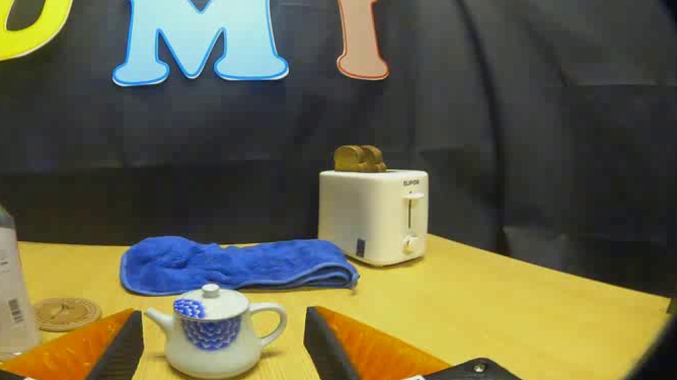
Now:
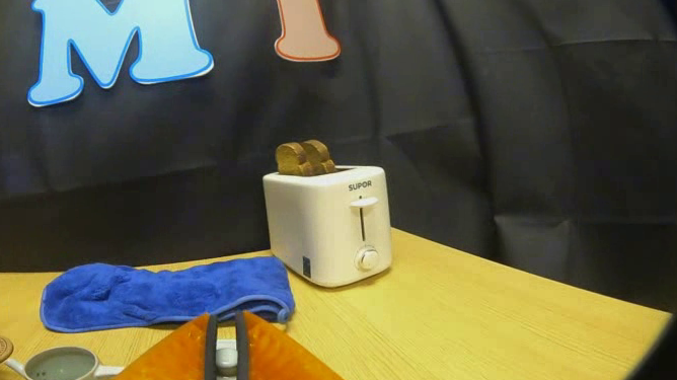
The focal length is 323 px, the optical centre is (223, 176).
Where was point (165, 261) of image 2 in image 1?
[224, 242]
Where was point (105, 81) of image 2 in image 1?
[191, 72]
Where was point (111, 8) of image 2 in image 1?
[199, 7]
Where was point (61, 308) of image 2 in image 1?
[144, 273]
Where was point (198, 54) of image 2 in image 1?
[275, 60]
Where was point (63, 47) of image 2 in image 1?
[151, 34]
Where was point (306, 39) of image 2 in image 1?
[362, 59]
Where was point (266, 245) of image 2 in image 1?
[313, 234]
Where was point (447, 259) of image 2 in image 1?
[467, 252]
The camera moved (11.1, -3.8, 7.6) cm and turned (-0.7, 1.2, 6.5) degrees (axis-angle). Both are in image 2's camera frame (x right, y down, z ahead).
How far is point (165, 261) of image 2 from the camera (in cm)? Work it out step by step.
In image 1: (224, 242)
Lens distortion: too large to triangulate
Estimated depth ≈ 60.0 cm
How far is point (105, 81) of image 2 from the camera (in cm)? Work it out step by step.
In image 1: (191, 72)
Lens distortion: too large to triangulate
Estimated depth ≈ 56.1 cm
